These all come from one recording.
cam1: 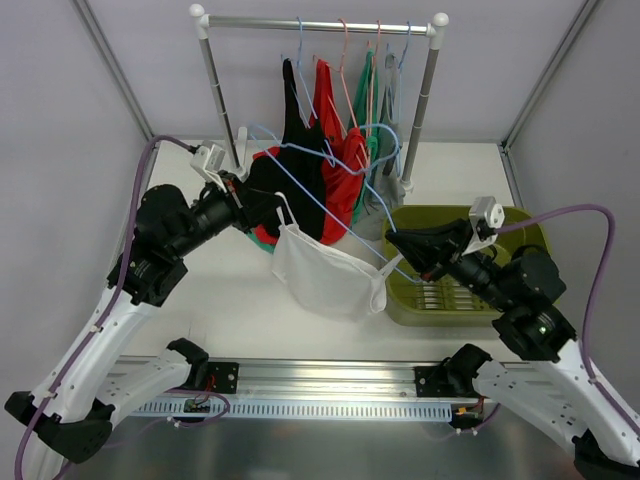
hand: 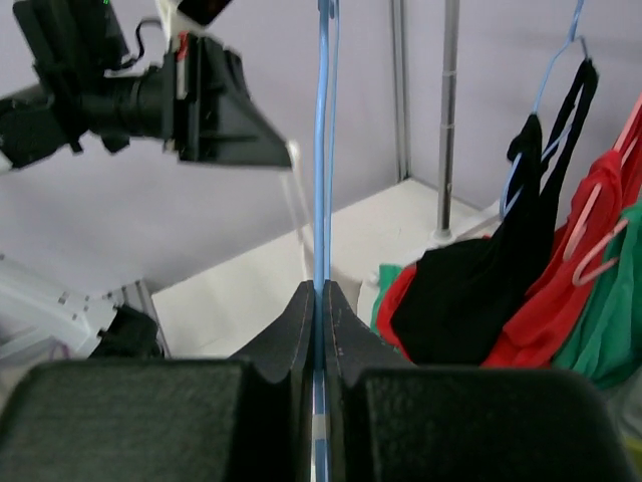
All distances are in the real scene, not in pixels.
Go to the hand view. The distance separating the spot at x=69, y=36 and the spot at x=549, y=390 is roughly 395 mm.
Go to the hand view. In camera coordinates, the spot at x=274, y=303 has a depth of 742 mm.
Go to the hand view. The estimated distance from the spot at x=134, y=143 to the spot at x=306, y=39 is 405 mm.
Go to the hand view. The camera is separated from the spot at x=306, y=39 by 810 mm.
